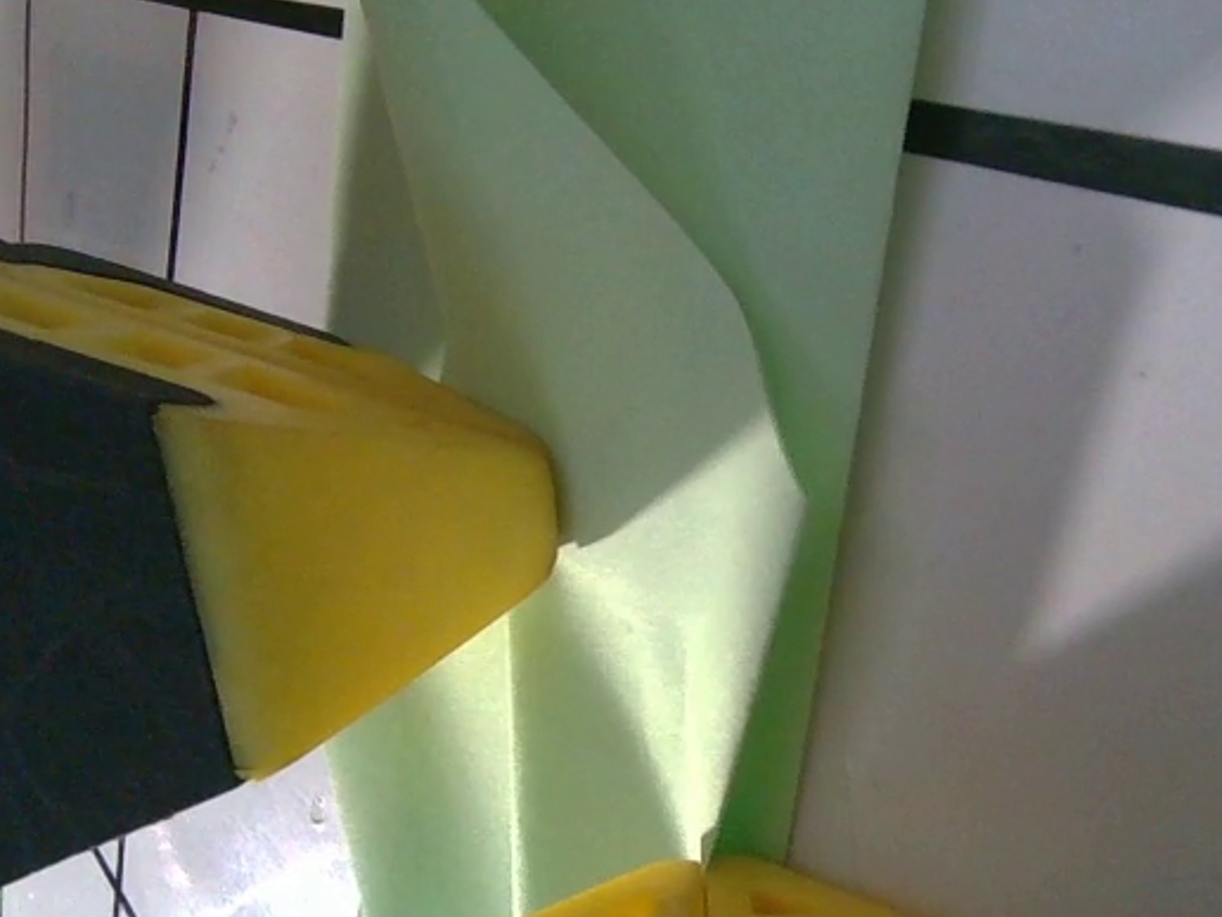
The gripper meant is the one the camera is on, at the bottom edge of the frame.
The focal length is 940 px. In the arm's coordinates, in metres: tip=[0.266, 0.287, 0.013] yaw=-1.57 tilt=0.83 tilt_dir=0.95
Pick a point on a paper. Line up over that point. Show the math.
Paper: pixel (635, 268)
Where the gripper would land: (726, 896)
Gap right in the image ≈ -0.005 m
Gap up in the image ≈ 0.063 m
Image right, in the arm's axes = (cos(yaw), sin(yaw)) = (cos(-1.57), sin(-1.57)) = (0.001, -1.000)
Image up, in the arm's axes = (-sin(yaw), cos(yaw)) = (1.000, 0.001)
Move = gap right × image right + gap up × image up = -0.005 × (0.001, -1.000) + 0.063 × (1.000, 0.001) = (0.063, 0.005) m
Target = tip + move = (0.266, 0.287) + (0.063, 0.005) = (0.329, 0.292) m
Length of the move = √(0.063² + 0.005²) = 0.063 m
Lined up before the move (within 0.02 m)? 0.063 ≥ 0.02, so no
